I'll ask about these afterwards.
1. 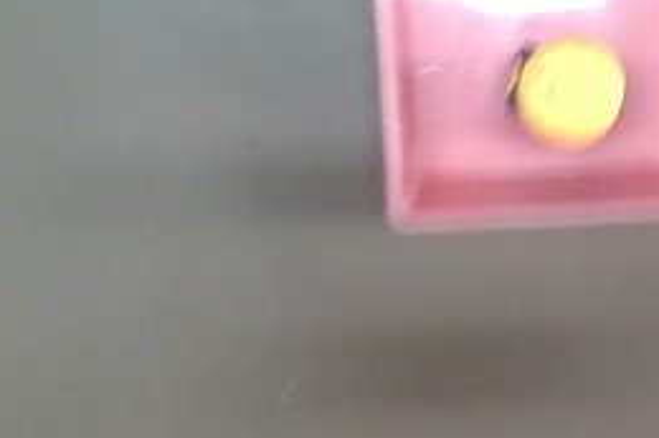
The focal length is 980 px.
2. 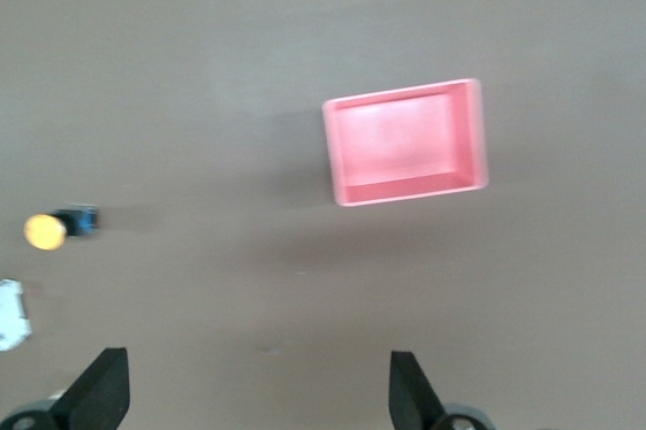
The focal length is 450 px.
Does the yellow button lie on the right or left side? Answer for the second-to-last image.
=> right
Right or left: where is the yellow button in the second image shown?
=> left
